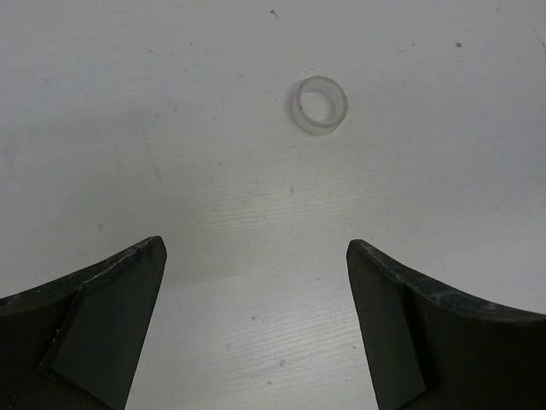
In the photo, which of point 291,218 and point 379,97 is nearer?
point 291,218

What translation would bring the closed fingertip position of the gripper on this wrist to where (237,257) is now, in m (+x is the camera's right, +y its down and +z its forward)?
(-0.020, 0.026, 0.142)

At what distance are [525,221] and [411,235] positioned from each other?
0.132 metres

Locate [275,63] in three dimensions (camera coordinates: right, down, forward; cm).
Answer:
(0.9, -14.0, 32.3)

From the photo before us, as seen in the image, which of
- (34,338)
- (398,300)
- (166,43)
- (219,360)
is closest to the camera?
(34,338)

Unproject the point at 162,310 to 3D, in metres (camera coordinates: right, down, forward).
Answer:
(-0.086, 0.084, 0.276)

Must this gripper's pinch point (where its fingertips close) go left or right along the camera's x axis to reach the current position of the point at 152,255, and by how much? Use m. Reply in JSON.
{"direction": "left", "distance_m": 0.041}

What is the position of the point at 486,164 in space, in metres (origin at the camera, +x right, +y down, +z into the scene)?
(0.231, -0.046, 0.347)

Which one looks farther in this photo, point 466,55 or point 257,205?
point 466,55

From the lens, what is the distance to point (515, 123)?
361mm

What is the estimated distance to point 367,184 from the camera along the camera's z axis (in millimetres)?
322

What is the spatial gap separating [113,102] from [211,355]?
9.20 inches

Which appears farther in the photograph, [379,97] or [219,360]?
[379,97]

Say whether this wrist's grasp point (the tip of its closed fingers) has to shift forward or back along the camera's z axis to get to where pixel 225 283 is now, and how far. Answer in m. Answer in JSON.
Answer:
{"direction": "forward", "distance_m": 0.138}

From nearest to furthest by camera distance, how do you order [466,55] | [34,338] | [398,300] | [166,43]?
[34,338] → [398,300] → [166,43] → [466,55]

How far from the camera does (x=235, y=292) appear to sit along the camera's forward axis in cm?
28.7

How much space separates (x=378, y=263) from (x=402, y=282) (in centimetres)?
1.8

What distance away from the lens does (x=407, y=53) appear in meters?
0.350

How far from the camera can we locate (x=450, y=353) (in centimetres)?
6.6

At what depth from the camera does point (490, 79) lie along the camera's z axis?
364 millimetres

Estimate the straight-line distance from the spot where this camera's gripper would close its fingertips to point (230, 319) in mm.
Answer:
157

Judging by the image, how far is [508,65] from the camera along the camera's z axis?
37.0 centimetres

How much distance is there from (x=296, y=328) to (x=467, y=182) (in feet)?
0.749

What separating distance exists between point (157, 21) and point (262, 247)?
0.230 m

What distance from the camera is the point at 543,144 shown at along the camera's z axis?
36.3 centimetres

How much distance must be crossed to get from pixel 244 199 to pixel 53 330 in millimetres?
230

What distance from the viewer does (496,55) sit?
0.370 meters
